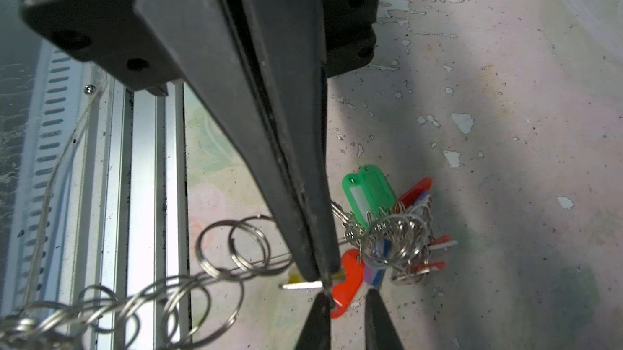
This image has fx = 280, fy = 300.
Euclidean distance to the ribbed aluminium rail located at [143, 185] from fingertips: 22.4 centimetres
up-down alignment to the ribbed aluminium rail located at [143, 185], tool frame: down 5.1 centimetres
